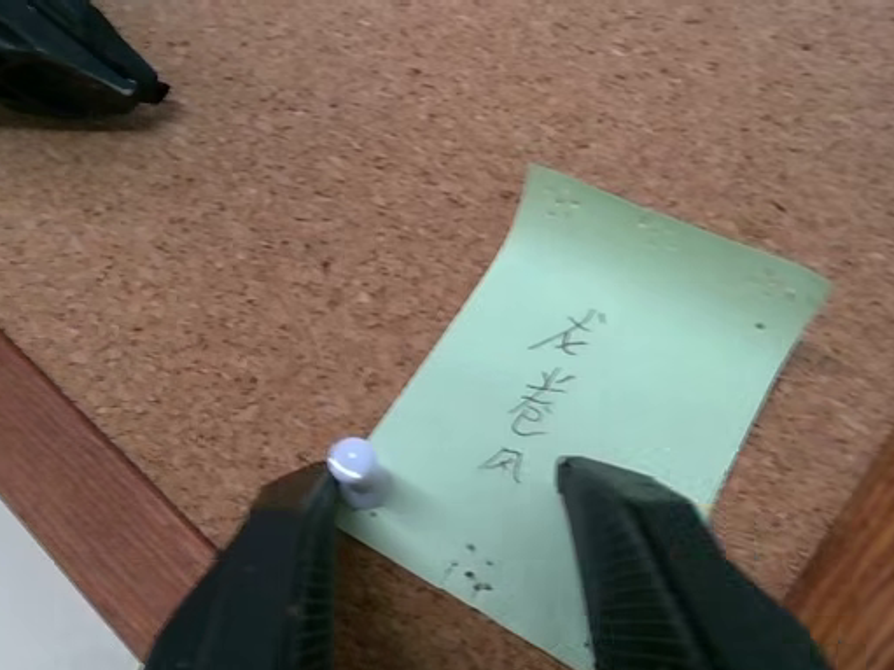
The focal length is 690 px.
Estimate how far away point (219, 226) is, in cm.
13.4
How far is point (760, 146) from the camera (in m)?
0.138
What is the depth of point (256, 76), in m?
0.155
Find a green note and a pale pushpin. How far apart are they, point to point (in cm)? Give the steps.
Green note: at (625, 336), depth ≈ 11.7 cm
Pale pushpin: at (352, 464), depth ≈ 9.5 cm
Offset in the image plane ≈ 5.0 cm
Depth offset = 11.7 - 9.5 = 2.2 cm
Distance = √(offset in the image plane² + depth offset²) = √(5.0² + 2.2²) = 5.5 cm
